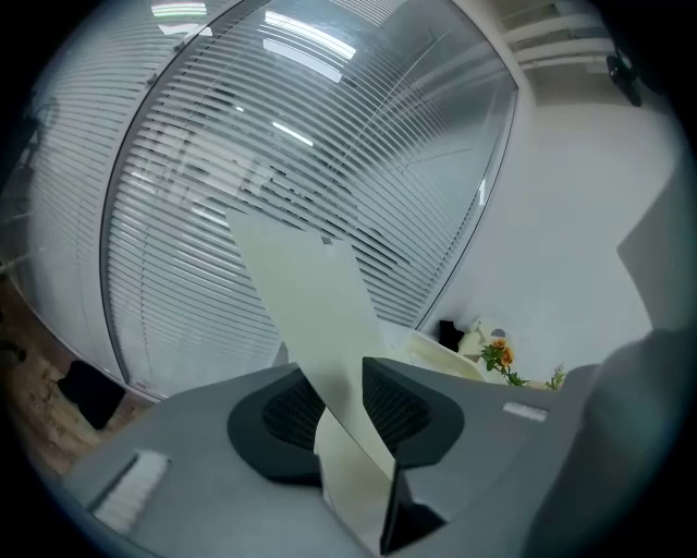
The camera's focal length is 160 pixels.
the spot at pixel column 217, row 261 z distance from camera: 31.2cm
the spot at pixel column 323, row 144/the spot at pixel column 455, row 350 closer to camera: the spot at pixel column 323, row 144
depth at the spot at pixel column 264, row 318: 39.7cm
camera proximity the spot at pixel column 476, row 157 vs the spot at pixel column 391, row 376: the spot at pixel column 391, row 376
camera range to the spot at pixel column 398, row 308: 57.2cm
